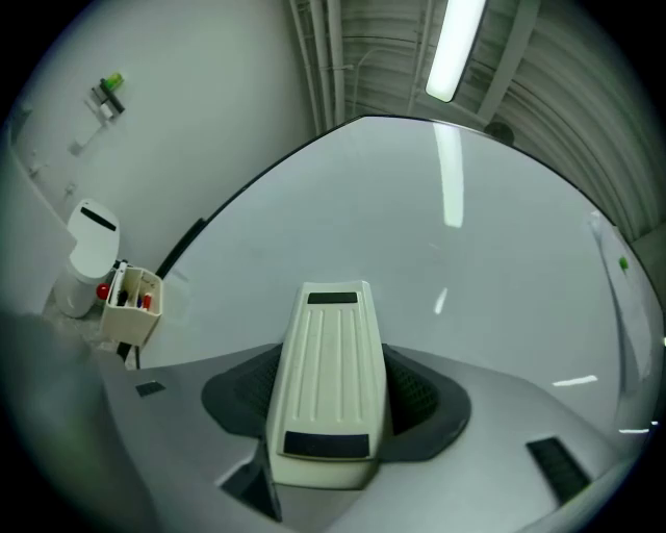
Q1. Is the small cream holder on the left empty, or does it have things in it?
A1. It has several pens or markers in it.

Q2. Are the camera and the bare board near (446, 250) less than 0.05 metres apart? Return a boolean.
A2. False

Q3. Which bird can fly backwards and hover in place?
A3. The hummingbird

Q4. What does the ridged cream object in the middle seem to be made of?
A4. Molded plastic

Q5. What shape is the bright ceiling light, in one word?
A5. Rectangular

